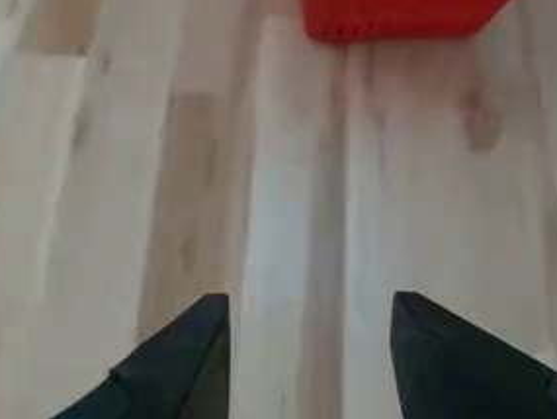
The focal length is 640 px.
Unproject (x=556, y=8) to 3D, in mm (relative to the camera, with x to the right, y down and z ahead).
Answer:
(145, -105, 334)

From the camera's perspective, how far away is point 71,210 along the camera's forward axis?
0.286m

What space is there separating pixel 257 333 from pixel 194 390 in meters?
0.198

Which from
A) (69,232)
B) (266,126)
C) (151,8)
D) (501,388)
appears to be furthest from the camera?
(151,8)

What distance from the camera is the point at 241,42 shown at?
0.323m

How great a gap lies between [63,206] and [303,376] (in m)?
0.132

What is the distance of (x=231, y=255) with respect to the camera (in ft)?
0.917

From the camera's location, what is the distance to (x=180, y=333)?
0.289ft

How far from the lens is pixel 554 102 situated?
311 mm

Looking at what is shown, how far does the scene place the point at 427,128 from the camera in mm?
305

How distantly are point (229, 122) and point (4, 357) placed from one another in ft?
0.475

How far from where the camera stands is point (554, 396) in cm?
7.0

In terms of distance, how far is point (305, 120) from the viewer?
0.306m

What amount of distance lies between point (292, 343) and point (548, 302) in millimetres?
111

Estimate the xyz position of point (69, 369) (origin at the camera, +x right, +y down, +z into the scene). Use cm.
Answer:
(-8.7, 6.6, 25.9)

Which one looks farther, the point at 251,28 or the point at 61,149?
the point at 251,28

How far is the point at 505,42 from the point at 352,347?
0.176 m

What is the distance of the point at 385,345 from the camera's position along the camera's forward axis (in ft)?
0.870

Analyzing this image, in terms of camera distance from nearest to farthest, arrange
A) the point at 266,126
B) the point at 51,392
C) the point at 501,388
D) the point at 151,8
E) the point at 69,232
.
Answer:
the point at 501,388 < the point at 51,392 < the point at 69,232 < the point at 266,126 < the point at 151,8

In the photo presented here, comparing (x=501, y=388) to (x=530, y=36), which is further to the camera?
(x=530, y=36)

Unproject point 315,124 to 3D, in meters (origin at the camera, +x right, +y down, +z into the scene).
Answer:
(0.018, -0.041, 0.305)

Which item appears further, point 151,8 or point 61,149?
point 151,8

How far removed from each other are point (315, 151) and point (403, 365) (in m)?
0.207
